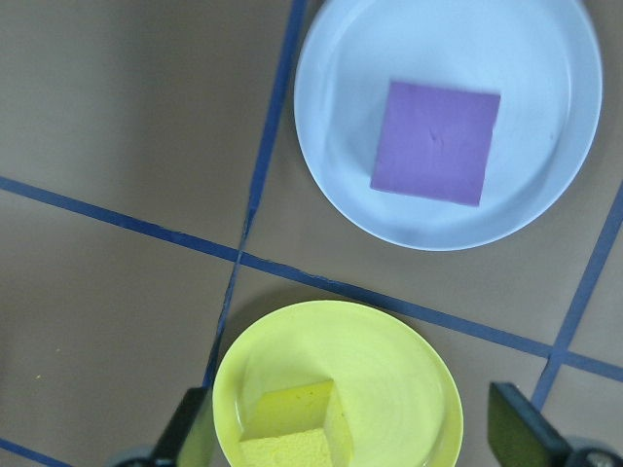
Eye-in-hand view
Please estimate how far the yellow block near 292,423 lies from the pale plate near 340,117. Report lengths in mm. 215 millimeters
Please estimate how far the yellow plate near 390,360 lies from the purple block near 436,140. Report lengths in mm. 165 millimeters
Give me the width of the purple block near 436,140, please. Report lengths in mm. 68 millimeters
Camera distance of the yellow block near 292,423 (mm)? 313 millimeters
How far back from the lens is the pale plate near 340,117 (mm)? 311 millimeters
